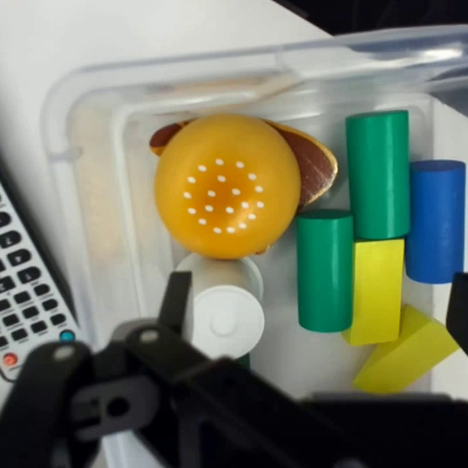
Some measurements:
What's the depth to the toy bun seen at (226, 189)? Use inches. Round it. 8
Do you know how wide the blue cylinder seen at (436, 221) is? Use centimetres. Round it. 3
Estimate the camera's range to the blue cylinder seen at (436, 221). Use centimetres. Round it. 24
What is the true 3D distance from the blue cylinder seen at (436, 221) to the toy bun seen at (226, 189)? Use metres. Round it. 0.11
